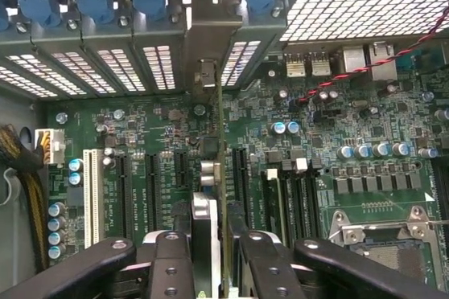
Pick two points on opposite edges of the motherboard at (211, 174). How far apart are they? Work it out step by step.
Real size ≈ 27.8 cm
Opposite edges: (49, 173), (440, 176)
Size in the image = √((440 − 49)² + (176 − 173)²) = 391 px
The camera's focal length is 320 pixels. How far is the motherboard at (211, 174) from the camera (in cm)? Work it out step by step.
Depth = focal length × real size / size in the image = 320 × 27.8 / 391 = 22.8 cm
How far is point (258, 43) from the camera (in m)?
0.143
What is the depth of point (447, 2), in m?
0.162
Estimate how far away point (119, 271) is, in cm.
9.3
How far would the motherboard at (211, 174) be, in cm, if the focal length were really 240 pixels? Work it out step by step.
Depth = focal length × real size / size in the image = 240 × 27.8 / 391 = 17.1 cm
